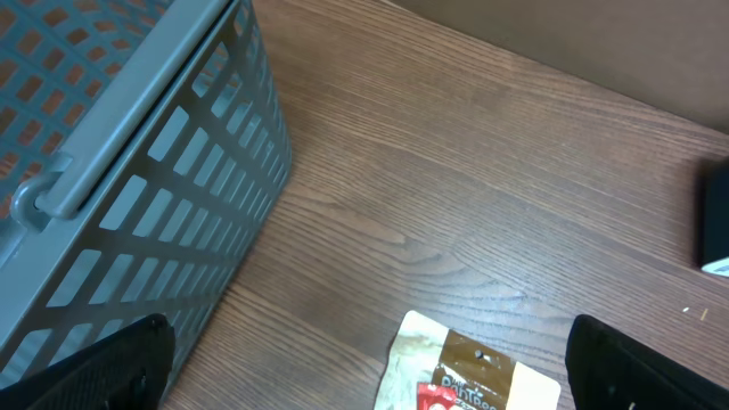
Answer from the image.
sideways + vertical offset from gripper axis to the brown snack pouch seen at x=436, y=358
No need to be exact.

3 inches to the right and 8 inches down

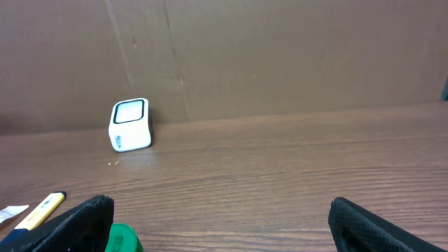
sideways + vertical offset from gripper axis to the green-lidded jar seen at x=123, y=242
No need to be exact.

4 inches to the left and 4 inches down

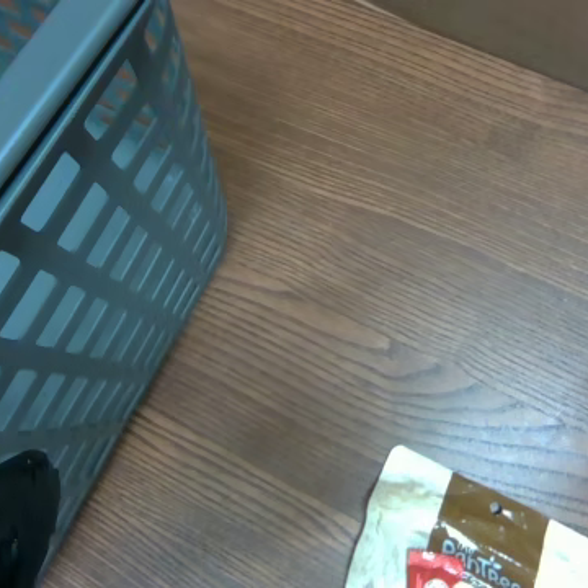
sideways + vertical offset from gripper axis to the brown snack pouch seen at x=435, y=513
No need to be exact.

3 inches to the right and 8 inches down

